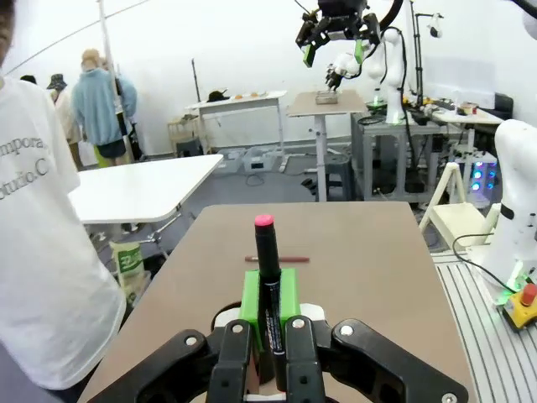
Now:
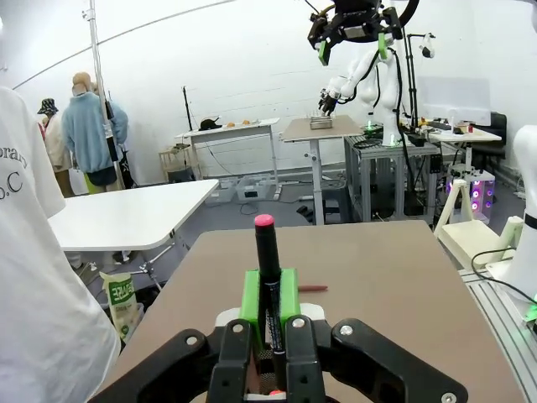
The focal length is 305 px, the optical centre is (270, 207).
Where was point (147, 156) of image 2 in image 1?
[155, 126]
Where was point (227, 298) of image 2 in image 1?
[222, 266]
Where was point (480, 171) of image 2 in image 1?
[482, 153]
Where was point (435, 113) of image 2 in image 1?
[440, 93]
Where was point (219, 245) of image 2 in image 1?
[218, 218]
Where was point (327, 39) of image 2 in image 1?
[312, 43]
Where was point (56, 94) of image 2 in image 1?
[65, 68]
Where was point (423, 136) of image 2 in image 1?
[427, 115]
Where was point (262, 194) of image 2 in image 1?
[268, 165]
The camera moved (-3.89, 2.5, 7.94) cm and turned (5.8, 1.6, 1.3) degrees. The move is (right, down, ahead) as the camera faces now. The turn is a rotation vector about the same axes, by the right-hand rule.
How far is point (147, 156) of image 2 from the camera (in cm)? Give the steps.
In image 1: (155, 126)
Lens distortion: too large to triangulate
Depth by eye ≈ 447.4 cm
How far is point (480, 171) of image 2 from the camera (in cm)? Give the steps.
In image 1: (482, 153)
Lens distortion: too large to triangulate
Depth by eye ≈ 224.3 cm
